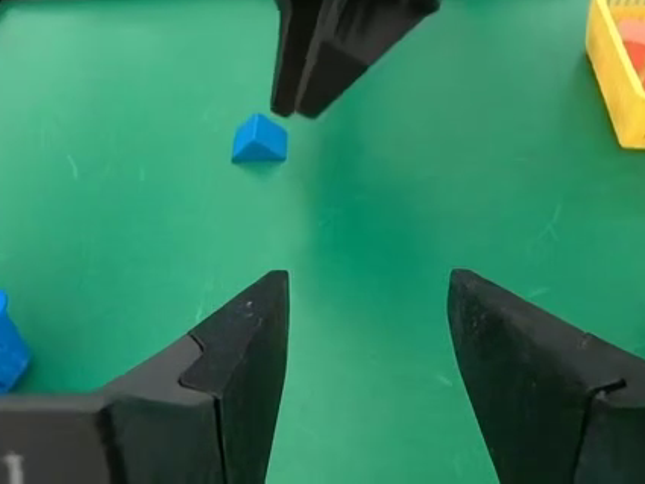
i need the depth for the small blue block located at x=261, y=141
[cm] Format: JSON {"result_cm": 34.8}
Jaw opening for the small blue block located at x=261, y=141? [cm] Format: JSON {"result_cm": 3.8}
